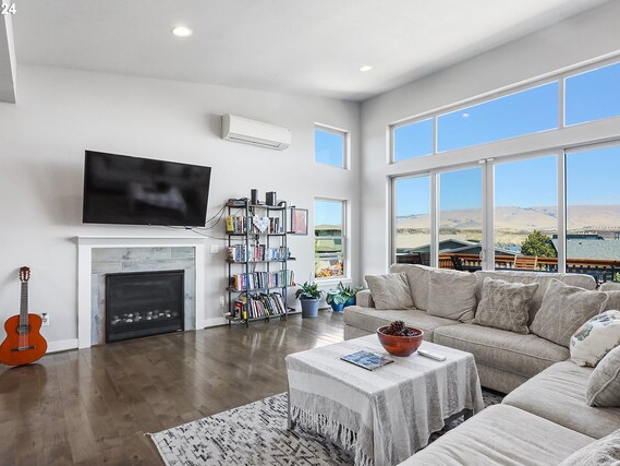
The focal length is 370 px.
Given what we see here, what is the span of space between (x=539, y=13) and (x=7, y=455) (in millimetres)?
5717

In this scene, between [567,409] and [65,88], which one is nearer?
[567,409]

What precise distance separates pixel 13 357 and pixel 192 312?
1860 millimetres

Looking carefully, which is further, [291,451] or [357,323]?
[357,323]

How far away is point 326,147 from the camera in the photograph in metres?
6.49

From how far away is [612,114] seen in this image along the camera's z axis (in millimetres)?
3853

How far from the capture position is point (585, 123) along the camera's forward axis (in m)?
4.01

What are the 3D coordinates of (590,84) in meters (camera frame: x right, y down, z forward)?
(3.07, -1.63, 4.04)

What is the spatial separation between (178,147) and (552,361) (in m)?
4.57

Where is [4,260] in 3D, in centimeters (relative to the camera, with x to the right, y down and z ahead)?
(-310, 28, 384)

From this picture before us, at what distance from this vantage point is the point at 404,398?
1957mm

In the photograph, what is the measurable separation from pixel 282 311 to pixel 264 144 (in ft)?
8.12

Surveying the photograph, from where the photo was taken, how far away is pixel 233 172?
17.5 ft

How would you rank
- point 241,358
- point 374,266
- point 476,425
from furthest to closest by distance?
point 374,266, point 241,358, point 476,425

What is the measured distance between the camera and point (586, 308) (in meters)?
2.63

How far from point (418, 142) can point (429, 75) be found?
971 mm

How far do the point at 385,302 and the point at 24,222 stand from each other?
3889 mm

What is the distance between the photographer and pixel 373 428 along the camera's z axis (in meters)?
1.81

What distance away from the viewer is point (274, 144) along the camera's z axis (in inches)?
219

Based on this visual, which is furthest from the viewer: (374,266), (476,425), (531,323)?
(374,266)

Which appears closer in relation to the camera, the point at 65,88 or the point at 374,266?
the point at 65,88

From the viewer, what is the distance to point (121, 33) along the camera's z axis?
11.6ft

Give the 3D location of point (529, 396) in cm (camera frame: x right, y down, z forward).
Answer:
(110, 82, 185)
